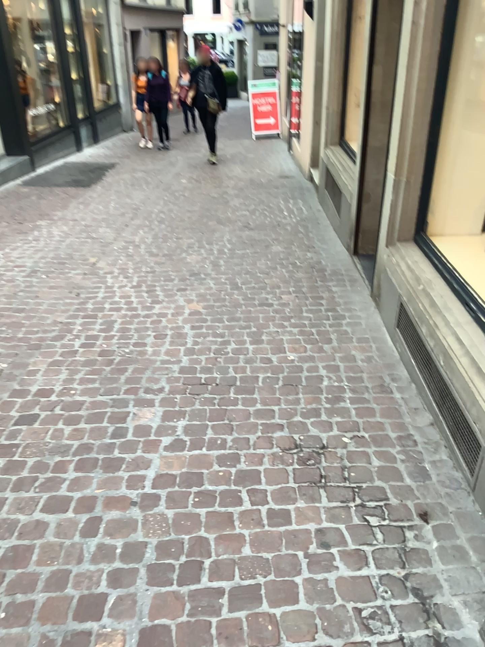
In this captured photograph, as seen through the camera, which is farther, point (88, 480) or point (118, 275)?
point (118, 275)

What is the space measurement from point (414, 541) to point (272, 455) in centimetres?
64

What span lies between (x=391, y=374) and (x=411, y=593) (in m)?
1.27

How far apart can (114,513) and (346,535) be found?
82 centimetres

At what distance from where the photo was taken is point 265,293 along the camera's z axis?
3.79 m

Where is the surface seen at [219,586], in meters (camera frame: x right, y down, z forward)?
(-0.07, 0.82, 1.62)

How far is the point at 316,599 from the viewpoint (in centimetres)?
157

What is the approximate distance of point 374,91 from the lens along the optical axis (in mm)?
3754

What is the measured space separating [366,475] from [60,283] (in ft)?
9.56

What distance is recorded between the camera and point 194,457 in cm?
219

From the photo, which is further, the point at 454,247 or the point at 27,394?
the point at 454,247

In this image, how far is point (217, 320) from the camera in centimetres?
340

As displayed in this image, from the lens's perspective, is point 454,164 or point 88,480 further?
point 454,164

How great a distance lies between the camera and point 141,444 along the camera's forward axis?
2279 millimetres

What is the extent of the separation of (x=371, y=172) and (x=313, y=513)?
2.79 meters

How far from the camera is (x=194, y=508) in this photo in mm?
1931

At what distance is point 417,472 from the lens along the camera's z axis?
205 centimetres

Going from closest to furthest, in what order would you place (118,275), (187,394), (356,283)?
(187,394)
(356,283)
(118,275)

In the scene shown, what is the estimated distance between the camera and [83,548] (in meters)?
1.78

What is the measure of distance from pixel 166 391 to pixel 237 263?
195 cm

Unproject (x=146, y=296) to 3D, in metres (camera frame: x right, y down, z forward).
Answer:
(-0.68, -0.15, 3.83)

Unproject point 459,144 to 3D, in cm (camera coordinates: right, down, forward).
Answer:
(118, -93, 289)

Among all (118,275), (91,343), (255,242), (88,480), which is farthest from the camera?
(255,242)
